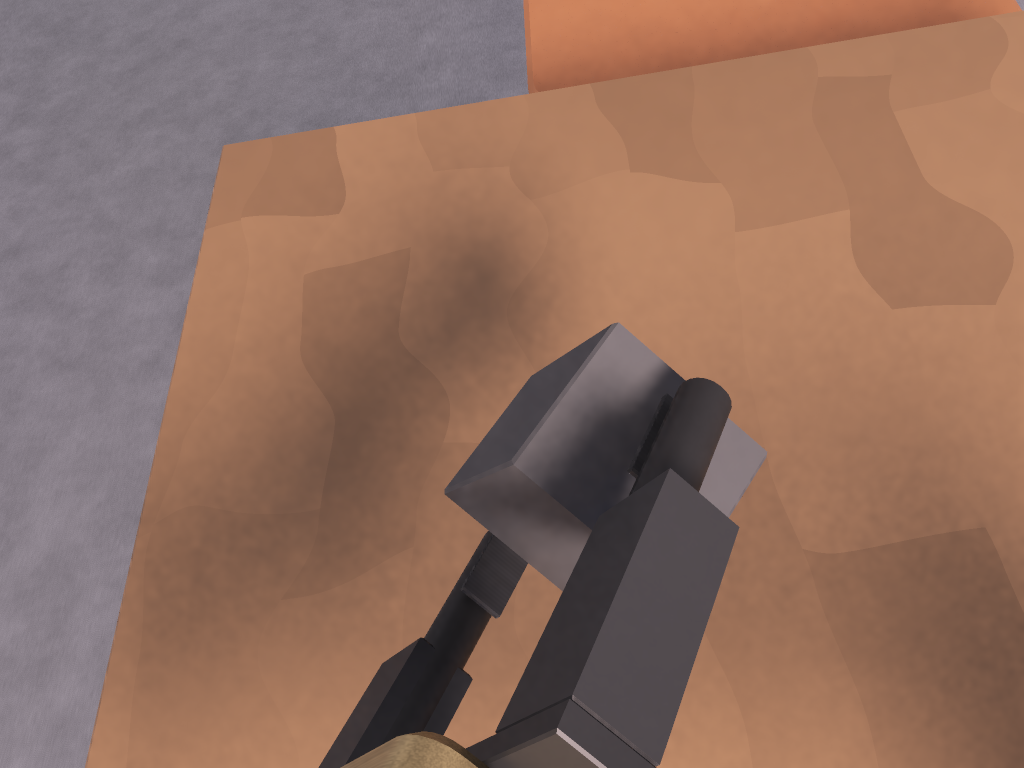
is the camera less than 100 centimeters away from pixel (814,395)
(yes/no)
yes
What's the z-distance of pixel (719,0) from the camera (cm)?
96.0 centimeters
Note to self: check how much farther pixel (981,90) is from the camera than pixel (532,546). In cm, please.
29.0 centimeters
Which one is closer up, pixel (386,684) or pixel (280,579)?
pixel (386,684)
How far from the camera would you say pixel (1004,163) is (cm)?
51.3 centimeters
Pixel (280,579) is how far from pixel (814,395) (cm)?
24.6 centimeters
